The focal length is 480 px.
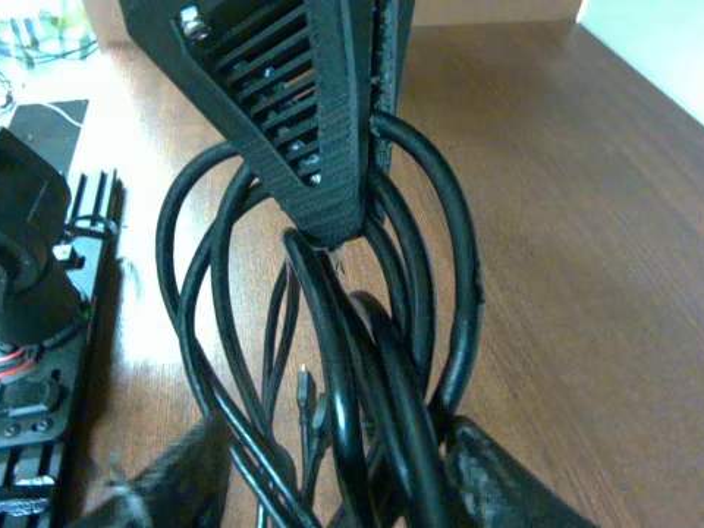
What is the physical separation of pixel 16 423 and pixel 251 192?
0.29 m

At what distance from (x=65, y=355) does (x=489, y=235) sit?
38.8 cm

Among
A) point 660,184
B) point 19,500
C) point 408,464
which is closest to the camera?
point 408,464

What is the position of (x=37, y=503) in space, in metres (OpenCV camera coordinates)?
(-0.190, 0.145, 0.280)

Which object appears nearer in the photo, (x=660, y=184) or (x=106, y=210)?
(x=106, y=210)

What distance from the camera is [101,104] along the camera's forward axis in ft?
1.99

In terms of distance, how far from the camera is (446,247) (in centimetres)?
47.0

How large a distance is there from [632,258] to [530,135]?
0.21 m

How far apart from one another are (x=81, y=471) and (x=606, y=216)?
0.53 meters

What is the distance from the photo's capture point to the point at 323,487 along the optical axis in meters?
0.31

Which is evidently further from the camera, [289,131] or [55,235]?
[55,235]

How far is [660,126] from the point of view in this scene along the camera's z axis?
63.9 cm

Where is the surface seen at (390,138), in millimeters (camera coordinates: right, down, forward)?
(10, -31, 118)

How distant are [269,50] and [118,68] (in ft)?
2.23

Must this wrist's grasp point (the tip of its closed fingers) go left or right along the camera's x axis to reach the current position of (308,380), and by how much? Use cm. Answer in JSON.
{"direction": "left", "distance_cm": 3.1}

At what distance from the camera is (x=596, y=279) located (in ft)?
1.49

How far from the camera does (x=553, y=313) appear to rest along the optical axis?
0.42m

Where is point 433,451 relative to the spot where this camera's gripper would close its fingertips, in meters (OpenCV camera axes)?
(0.017, -0.001, -0.009)

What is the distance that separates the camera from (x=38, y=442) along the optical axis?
0.990ft

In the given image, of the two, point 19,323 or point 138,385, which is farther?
point 138,385

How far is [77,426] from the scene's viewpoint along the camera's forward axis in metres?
0.33

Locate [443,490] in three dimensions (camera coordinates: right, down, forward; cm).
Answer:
(1.6, 3.9, 8.3)

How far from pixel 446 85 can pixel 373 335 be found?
64.8cm

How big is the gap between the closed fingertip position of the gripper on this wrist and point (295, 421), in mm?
267

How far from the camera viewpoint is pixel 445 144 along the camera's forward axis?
58.6 cm

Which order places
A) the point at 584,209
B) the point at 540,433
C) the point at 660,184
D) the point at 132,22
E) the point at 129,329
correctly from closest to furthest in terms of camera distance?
the point at 132,22
the point at 540,433
the point at 129,329
the point at 584,209
the point at 660,184

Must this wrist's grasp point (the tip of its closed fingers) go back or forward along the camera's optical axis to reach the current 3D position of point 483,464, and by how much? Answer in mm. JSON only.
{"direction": "back", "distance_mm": 22}
